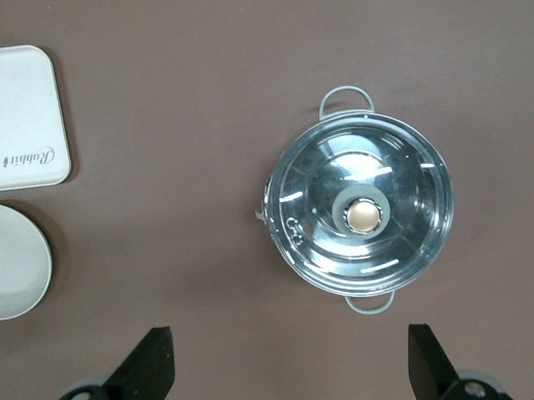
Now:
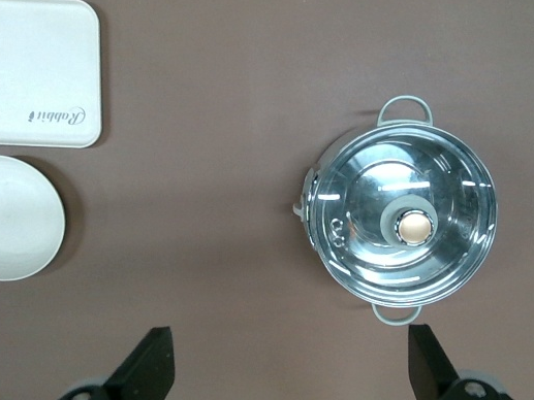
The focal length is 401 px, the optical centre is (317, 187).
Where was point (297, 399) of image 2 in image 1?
[298, 398]
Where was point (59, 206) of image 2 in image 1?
[44, 243]
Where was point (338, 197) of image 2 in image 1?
[300, 195]
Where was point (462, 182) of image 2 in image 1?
[420, 165]
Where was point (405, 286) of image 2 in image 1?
[374, 274]
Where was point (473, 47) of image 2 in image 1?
[416, 26]
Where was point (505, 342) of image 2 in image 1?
[498, 317]
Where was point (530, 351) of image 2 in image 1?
[525, 322]
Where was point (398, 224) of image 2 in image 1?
[346, 214]
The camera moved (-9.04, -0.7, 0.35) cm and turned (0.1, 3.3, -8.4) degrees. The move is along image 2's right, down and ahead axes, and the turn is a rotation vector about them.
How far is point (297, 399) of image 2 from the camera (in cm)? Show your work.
In image 1: (298, 398)
Lens distortion: small
Corrected for the turn = (298, 398) rotated by (-0.1, -3.3, 8.4) degrees = (244, 394)
Shift in x = 244 - 297 = -53 px
Pixels from centre = 244 - 317 = -73 px
Depth = (focal length * move right - pixels from centre * move ahead) / shift = (401 * (-9.04) - (-73) * 0.35) / (-53) = (-3625.04 - (-25.55)) / (-53) = -3599.49 / (-53) = 67.9 cm
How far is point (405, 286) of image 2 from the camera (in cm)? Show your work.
In image 1: (374, 274)
Lens distortion: small
Corrected for the turn = (374, 274) rotated by (-0.1, -3.3, 8.4) degrees = (337, 280)
Shift in x = 337 - 405 = -68 px
Pixels from centre = 337 - 317 = 20 px
Depth = (focal length * move right - pixels from centre * move ahead) / shift = (401 * (-9.04) - 20 * 0.35) / (-68) = (-3625.04 - 7) / (-68) = -3632.04 / (-68) = 53.4 cm
